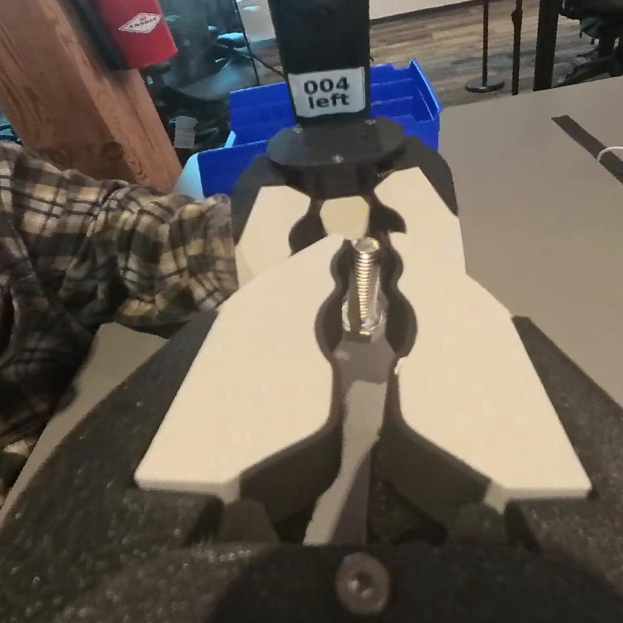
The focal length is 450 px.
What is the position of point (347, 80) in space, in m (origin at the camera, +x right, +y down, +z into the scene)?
(0.019, -0.120, 0.224)

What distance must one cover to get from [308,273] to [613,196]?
19.28 inches

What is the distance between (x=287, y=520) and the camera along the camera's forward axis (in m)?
0.301

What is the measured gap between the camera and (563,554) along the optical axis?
5.5 cm

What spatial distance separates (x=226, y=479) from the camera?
6.7cm

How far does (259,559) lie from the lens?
0.180 ft

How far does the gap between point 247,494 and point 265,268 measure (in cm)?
12.0

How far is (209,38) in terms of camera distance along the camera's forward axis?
2615mm

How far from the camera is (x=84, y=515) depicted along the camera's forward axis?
0.214ft

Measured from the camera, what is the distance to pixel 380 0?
13.669 ft

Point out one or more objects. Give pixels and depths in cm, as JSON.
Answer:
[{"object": "silver bolt", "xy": [360, 285], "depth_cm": 13.3}]

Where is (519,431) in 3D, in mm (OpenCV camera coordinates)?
(33, 19, 69)

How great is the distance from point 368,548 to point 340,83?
22.5 centimetres

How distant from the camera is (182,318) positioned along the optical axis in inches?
16.90
